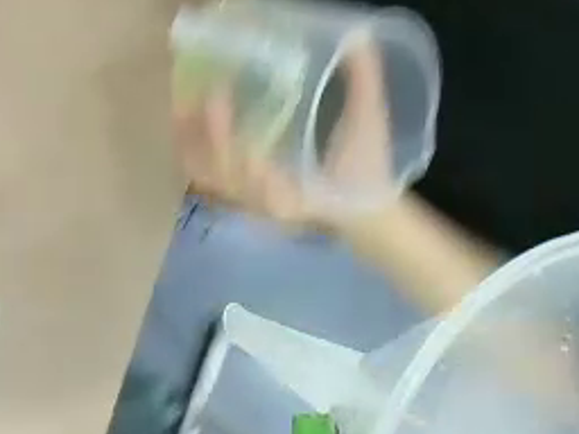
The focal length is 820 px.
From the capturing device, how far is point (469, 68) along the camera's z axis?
53.2 centimetres

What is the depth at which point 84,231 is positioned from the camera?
54.8 cm

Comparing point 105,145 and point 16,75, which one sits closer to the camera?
point 16,75

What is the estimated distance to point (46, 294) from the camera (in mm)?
537

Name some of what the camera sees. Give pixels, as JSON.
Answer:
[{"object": "clear plastic funnel", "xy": [552, 410]}, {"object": "clear jug", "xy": [306, 96]}]

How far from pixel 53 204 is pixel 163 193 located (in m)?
0.098

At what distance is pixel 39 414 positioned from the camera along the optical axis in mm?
559

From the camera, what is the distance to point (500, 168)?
52.0 cm

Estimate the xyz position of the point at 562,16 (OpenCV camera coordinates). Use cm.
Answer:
(17.2, -12.9, 49.3)

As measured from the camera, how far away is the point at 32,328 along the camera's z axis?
0.534 meters

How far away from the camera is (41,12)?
0.471 metres

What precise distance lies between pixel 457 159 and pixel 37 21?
11.17 inches

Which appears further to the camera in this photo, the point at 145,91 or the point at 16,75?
the point at 145,91

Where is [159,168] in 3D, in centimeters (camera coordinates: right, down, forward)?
(-9.3, -3.5, 58.3)

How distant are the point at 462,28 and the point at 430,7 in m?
0.029

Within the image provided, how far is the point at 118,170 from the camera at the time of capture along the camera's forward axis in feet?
1.824

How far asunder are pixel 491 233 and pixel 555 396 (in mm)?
337
